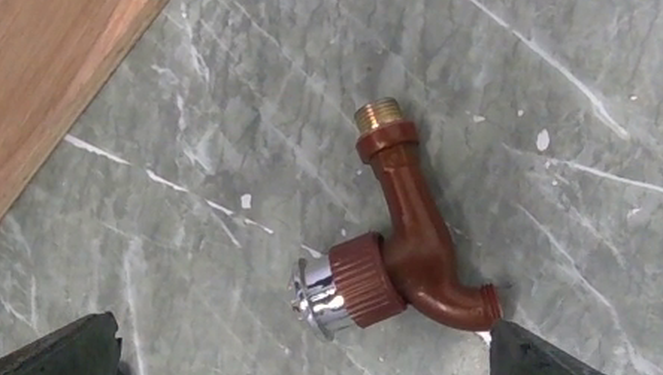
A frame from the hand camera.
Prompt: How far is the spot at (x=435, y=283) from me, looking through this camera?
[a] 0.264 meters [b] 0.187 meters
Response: [a]

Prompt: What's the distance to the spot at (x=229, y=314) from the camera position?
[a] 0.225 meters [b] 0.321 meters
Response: [b]

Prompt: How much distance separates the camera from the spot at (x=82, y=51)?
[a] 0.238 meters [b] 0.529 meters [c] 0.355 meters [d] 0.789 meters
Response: [c]

